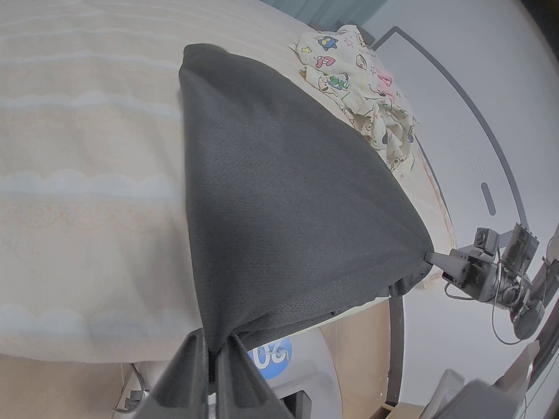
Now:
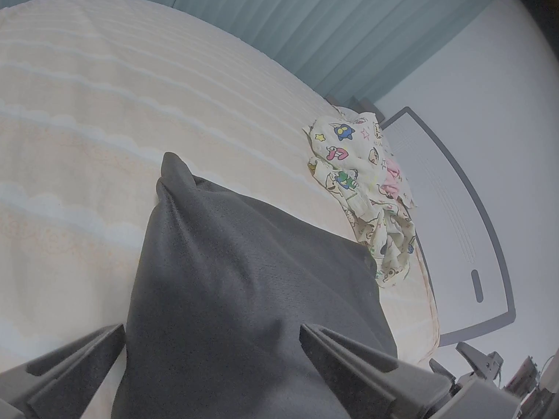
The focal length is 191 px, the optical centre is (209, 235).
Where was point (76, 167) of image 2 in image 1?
[106, 76]
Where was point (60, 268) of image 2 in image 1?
[113, 132]
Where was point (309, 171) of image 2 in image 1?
[301, 77]
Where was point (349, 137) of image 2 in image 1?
[334, 46]
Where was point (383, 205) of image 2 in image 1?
[376, 100]
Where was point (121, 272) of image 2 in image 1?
[164, 130]
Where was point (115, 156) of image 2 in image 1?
[135, 67]
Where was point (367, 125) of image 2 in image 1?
[349, 35]
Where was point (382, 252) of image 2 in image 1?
[384, 142]
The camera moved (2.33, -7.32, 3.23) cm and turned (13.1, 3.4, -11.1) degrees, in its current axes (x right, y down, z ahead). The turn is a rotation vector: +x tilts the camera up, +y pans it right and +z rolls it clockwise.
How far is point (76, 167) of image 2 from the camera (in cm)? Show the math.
Match in image 1: (106, 76)
Lens distortion: too large to triangulate
Estimated depth ≈ 11.5 cm
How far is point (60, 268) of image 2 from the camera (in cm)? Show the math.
Match in image 1: (113, 132)
Lens distortion: too large to triangulate
Estimated depth ≈ 8.9 cm
